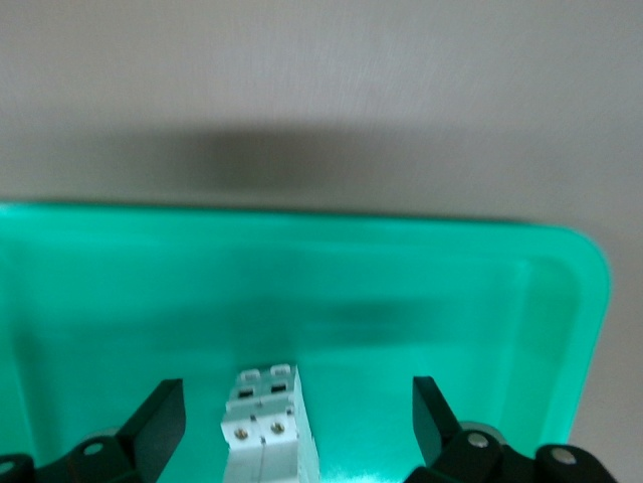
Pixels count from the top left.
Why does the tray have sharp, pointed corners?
It doesn't; the visible corner is rounded.
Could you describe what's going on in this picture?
A robot's wrist camera looks down at a green plastic tray on a plain greyish surface. A white device resembling a circuit breaker sits in the tray at the bottom of the view, between two black gripper fingers.
Guess how far point <415, 271> is from the lens. Answer in cm.
20.8 cm
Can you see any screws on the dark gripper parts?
Yes, there are round metal screw heads on the black part at the lower right.
